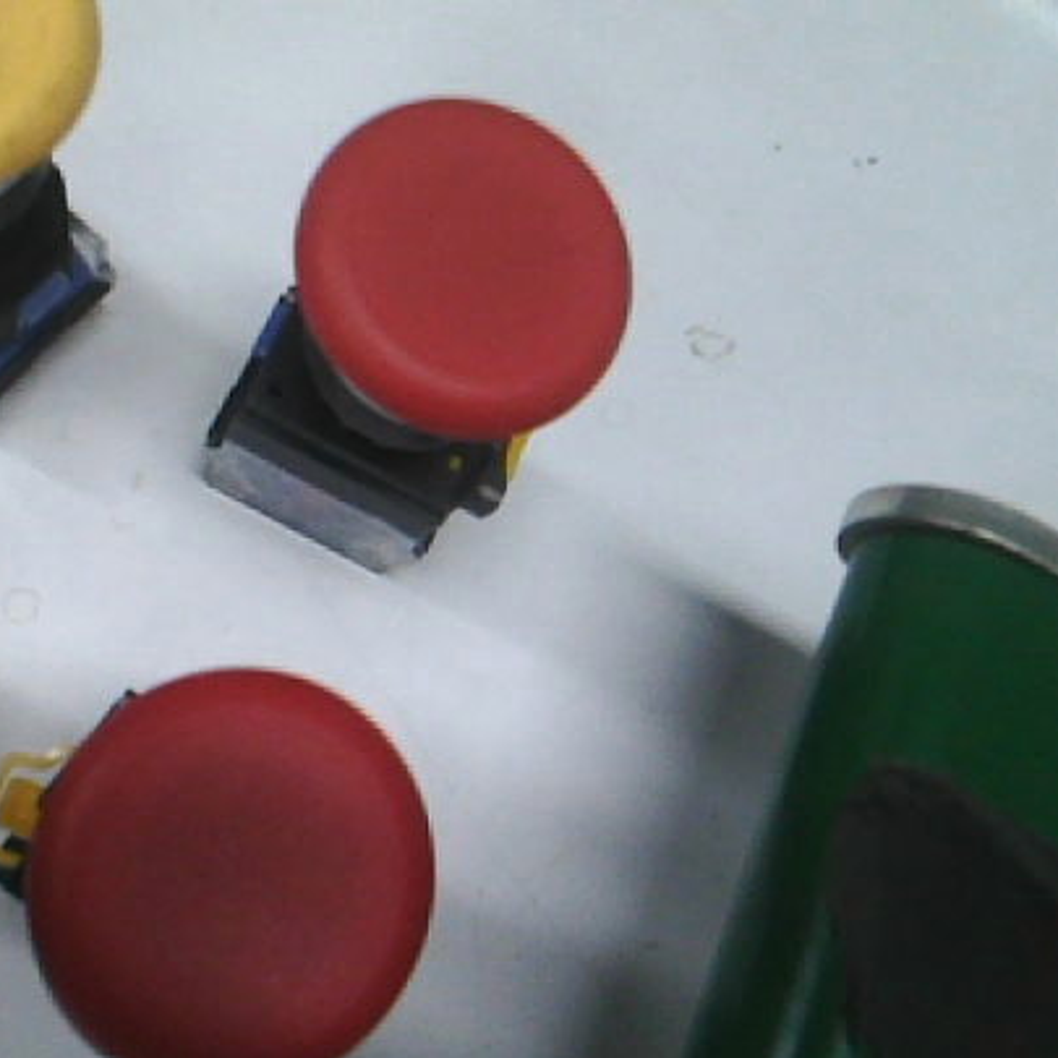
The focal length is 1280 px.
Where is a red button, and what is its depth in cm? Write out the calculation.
Location: (233, 863)
Edge pixels: (81, 1032), (380, 733)
Size in pixels = sqrt((380 - 81)^2 + (1032 - 733)^2) = 423 px
Actual size ≈ 3.8 cm
Distance = focal length * actual size / size in pixels = 1280 * 3.8 / 423 = 11.5 cm
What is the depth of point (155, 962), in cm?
11.6
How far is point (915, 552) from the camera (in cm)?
15.6
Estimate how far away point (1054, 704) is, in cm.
14.9
